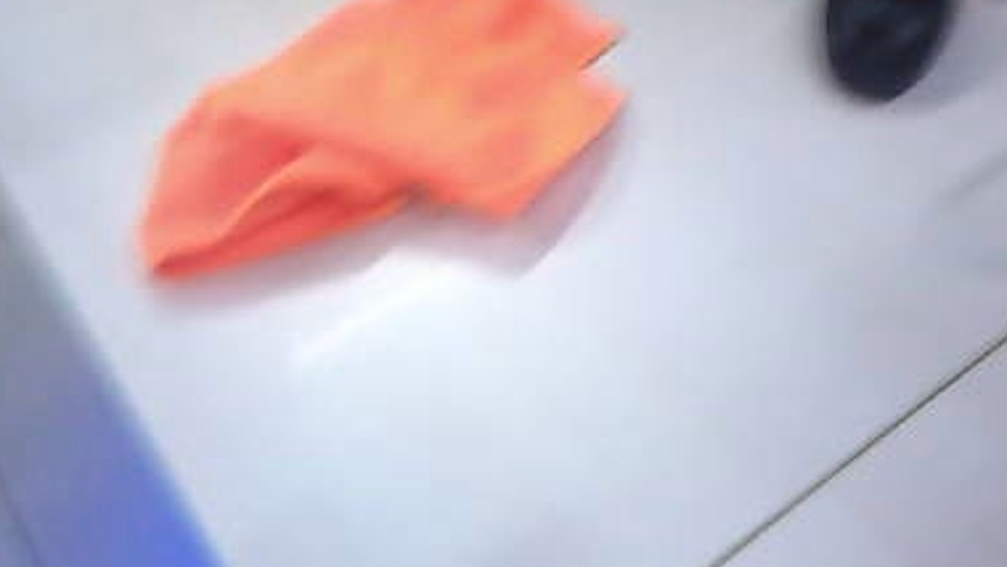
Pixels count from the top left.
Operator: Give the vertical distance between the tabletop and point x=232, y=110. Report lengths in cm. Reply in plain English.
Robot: Its height is 4.1cm.
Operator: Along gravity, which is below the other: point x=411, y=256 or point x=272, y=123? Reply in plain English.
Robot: It's point x=411, y=256.
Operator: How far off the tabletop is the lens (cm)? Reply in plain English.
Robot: The camera is at 41.8cm.
